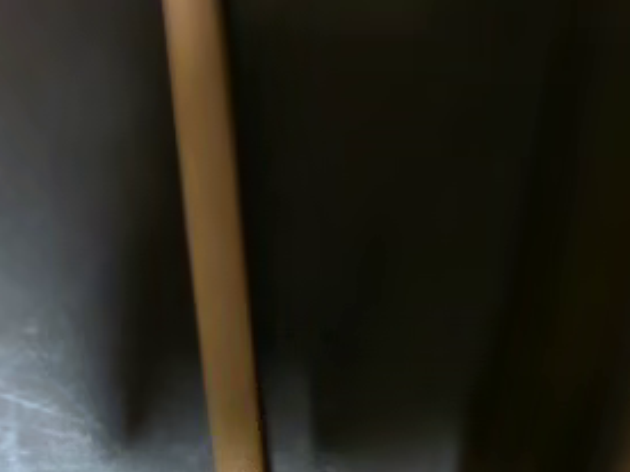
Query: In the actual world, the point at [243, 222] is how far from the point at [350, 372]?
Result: Close to 2.6 centimetres.
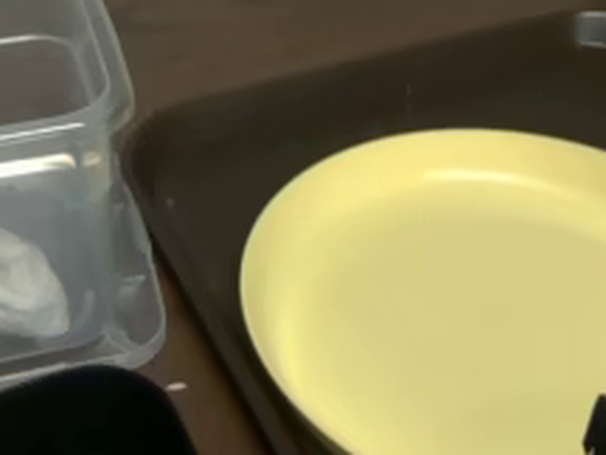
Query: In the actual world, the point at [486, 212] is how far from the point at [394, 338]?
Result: Close to 8.2 centimetres.
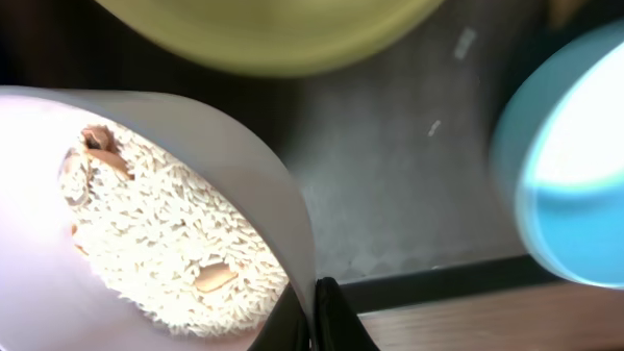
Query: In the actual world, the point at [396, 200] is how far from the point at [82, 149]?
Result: Close to 14.7 centimetres.
